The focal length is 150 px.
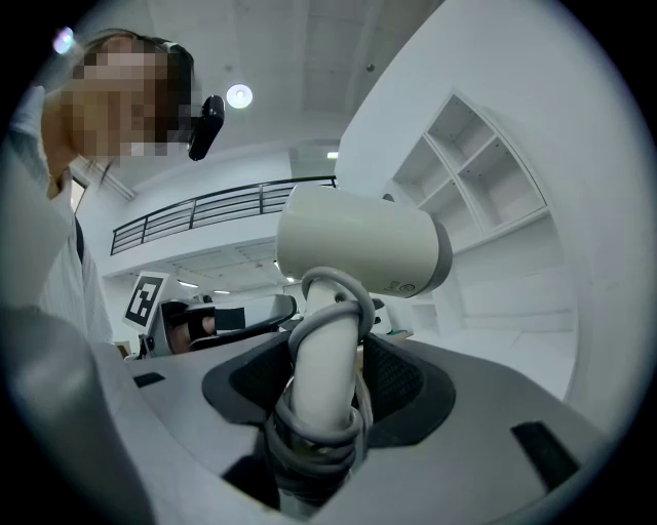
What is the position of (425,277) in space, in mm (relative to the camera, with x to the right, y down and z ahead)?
(66, 11, 97)

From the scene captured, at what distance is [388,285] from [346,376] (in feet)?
0.20

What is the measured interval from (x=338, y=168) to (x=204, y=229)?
2644 millimetres

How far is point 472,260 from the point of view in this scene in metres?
0.74

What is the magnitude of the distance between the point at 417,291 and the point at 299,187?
0.365 feet

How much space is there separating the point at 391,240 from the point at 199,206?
3.67m

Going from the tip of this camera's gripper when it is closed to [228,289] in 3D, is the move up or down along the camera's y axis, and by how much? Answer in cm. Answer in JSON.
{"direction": "down", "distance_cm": 95.9}

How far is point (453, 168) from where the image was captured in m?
0.54

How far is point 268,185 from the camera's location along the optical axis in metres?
2.79

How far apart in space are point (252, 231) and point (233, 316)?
259.2cm

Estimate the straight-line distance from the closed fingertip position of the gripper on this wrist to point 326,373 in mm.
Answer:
40

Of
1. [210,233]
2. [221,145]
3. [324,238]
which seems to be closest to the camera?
[324,238]

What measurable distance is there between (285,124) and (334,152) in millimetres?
1351

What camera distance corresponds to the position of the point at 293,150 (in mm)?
3182

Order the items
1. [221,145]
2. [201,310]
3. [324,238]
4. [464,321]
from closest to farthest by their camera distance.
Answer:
[324,238]
[201,310]
[464,321]
[221,145]

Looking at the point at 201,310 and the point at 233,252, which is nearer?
the point at 201,310

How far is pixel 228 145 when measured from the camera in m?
2.61

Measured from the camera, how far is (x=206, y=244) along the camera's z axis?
2193 mm

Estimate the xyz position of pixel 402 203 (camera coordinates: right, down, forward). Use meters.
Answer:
(0.490, -0.384, 0.949)

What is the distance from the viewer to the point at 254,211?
103.54 inches

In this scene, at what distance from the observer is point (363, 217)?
0.308ft

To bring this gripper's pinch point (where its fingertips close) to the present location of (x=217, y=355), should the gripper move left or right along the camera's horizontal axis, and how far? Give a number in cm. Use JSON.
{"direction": "left", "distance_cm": 4.4}

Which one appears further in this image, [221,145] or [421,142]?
[221,145]

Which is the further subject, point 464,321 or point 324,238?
point 464,321

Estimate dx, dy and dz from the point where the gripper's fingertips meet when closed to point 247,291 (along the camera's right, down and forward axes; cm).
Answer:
(-298.7, 108.1, 515.2)

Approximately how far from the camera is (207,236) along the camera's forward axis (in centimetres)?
222.4

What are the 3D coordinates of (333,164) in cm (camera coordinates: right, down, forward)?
(8.8, -246.1, 359.3)
